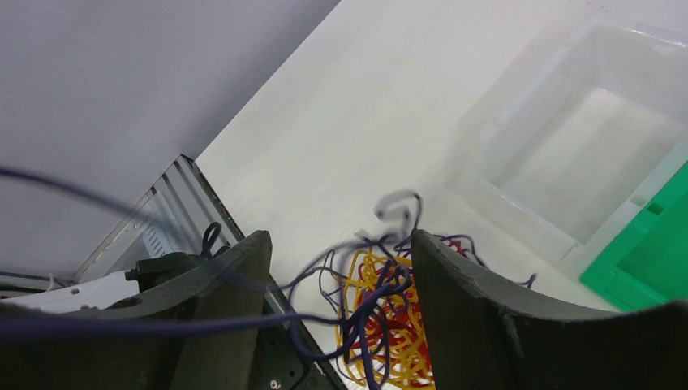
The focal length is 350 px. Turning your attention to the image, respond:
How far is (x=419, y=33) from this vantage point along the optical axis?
45.9 centimetres

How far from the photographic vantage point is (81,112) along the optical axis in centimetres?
46.6

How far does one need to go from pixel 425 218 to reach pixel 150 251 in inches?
16.54

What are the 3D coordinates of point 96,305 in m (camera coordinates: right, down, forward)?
(-0.189, 0.084, 0.267)

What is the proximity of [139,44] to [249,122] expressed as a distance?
0.565 ft

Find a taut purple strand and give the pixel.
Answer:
(122, 327)

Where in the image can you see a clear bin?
[584, 154]

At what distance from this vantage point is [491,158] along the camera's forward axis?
0.32 meters

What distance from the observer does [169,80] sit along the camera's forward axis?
0.51 metres

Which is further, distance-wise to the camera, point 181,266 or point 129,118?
point 129,118

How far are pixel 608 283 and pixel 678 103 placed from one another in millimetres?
168

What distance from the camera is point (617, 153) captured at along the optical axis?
312 mm

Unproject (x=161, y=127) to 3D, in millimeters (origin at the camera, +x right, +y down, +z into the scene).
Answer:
(-283, -108, 545)

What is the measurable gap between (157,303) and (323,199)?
1.184 ft

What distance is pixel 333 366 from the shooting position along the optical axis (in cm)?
35.6

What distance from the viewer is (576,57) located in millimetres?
301

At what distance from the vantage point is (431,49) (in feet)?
1.45

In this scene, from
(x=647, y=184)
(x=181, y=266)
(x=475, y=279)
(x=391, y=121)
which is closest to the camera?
(x=475, y=279)

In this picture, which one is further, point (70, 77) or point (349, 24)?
point (349, 24)
